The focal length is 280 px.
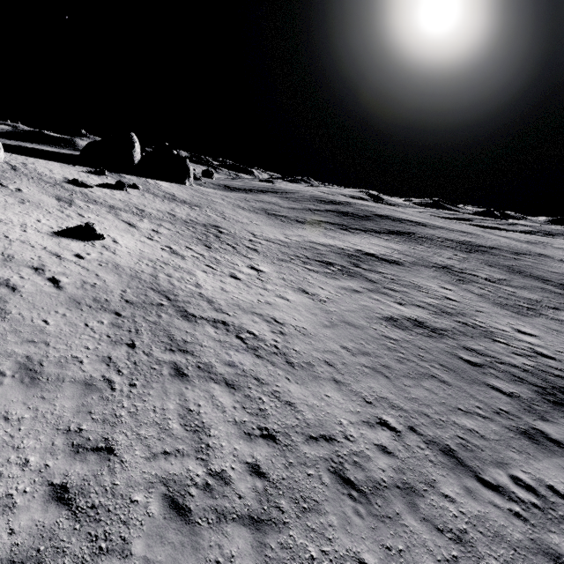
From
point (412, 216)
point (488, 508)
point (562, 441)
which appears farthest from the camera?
point (412, 216)

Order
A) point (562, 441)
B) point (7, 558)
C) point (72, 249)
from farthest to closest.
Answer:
point (72, 249) → point (562, 441) → point (7, 558)

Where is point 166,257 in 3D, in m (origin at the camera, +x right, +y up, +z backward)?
(-7.92, 1.66, -19.28)

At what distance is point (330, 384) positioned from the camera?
432 inches

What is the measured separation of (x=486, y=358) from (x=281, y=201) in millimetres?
64727

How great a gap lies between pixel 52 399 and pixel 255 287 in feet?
39.8

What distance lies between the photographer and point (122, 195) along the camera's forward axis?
1345 inches

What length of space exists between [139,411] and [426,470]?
8.48m

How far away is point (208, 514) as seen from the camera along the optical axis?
6.05m

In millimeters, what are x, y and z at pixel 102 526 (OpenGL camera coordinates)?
(-3433, -4681, -5398)

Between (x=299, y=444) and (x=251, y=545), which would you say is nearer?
(x=251, y=545)

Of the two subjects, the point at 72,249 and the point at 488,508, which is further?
the point at 72,249

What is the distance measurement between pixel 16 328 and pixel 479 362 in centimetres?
2023

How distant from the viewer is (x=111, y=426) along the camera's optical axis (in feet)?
23.7

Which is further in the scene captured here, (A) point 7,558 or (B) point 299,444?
(B) point 299,444

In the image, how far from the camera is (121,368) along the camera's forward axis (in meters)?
9.05

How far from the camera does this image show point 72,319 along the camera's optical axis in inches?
413

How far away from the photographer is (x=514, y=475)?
28.8ft

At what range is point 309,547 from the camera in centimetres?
595

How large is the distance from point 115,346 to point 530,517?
13431 millimetres

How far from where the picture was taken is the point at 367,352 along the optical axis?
45.7 feet

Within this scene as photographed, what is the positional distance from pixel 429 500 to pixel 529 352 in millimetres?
14529

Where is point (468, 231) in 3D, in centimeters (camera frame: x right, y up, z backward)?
(4461, 1213, -6750)
